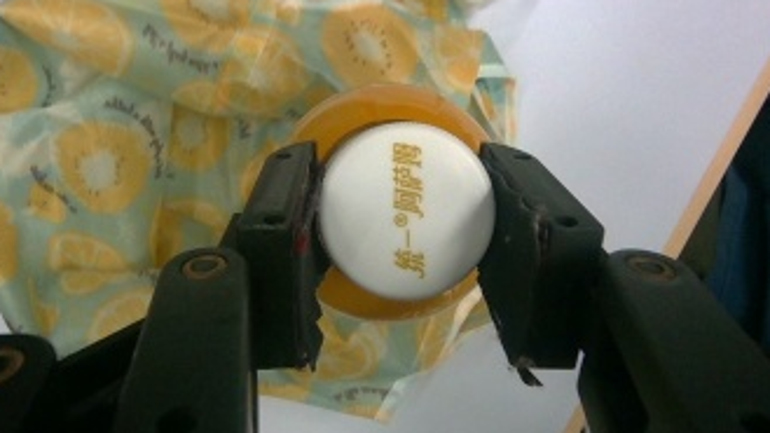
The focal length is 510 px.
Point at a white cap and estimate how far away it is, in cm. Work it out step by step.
Location: (408, 207)
Endpoints: (406, 122), (406, 298)
Apparent size = 298 − 122 = 176 px
Physical size ≈ 3.2 cm
Depth = focal length × physical size / apparent size = 510 × 3.2 / 176 = 9.3 cm
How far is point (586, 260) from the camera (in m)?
0.074
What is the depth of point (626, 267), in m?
0.070
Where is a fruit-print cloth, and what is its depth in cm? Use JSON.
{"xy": [146, 69], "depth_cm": 23.0}
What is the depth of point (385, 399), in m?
0.257
